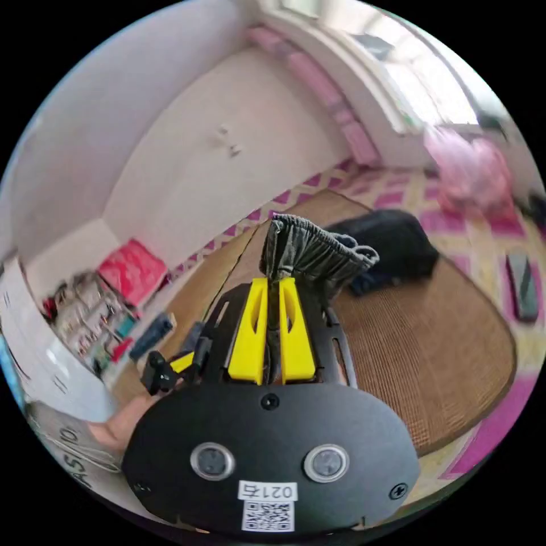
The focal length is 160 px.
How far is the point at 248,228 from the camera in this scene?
1.945 meters

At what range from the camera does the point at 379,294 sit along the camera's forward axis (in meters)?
0.344

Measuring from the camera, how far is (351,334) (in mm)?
316

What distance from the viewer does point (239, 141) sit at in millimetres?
1376

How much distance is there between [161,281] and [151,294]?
29.0 centimetres

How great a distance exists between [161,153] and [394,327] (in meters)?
2.679

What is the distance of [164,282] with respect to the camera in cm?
239.4

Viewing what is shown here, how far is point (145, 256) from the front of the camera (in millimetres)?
2182

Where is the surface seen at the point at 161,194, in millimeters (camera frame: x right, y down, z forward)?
(-1587, -1150, 1721)

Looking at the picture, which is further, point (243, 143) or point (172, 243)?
point (172, 243)

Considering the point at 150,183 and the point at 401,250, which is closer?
the point at 401,250

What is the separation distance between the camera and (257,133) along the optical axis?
132.3 centimetres

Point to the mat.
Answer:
[409,342]

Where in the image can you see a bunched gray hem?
(310, 250)

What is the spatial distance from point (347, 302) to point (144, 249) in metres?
3.109

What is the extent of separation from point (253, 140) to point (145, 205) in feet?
5.973

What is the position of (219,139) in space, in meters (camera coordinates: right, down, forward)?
(-0.639, -1.567, 1.345)

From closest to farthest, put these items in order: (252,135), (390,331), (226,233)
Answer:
(390,331), (252,135), (226,233)

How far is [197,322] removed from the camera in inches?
29.55
